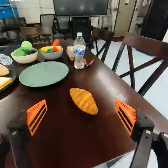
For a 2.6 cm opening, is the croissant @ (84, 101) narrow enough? no
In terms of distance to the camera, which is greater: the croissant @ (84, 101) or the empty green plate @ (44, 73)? the empty green plate
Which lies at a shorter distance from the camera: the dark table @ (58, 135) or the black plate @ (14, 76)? the dark table
